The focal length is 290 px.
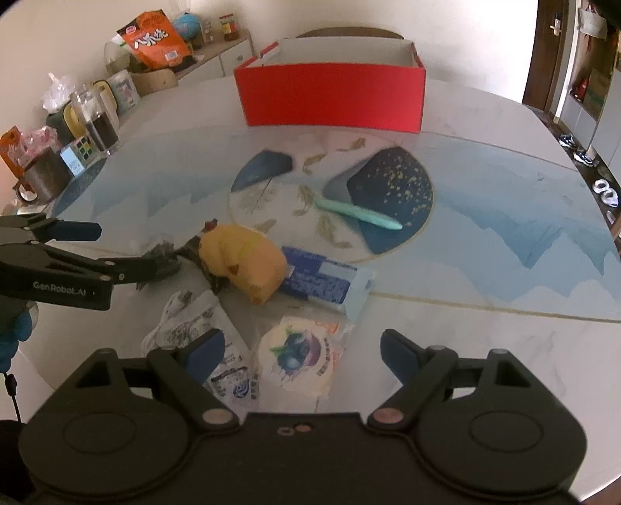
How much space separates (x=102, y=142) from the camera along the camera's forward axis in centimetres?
46.4

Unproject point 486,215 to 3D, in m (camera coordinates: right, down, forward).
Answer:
(0.204, -0.055, 0.275)

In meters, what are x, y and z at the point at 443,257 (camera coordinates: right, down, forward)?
(0.131, -0.007, 0.251)

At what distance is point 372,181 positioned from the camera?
32.1cm

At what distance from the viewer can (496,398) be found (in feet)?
0.179

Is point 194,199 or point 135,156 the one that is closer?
point 194,199

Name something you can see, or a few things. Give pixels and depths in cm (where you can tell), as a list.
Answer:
- mug [41,181]
- yellow plush toy [243,262]: 20.3 cm
- cube puzzle [80,157]: 47.2 cm
- teal pen [357,212]: 28.4 cm
- round blueberry-print packet [299,356]: 17.5 cm
- blue-and-white packet [324,280]: 23.4 cm

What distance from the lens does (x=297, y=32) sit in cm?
96.8

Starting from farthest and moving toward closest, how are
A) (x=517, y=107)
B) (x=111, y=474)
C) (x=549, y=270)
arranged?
1. (x=517, y=107)
2. (x=549, y=270)
3. (x=111, y=474)

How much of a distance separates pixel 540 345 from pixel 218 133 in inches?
20.84

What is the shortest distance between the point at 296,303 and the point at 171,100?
0.699 m

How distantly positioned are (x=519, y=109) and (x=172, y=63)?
3.205 feet

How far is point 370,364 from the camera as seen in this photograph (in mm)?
205

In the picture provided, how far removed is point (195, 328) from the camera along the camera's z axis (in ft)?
0.735

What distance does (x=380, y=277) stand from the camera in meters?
0.248

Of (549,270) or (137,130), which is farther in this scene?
(137,130)

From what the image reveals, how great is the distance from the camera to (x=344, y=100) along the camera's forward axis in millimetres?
362

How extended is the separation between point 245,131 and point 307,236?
0.261 metres
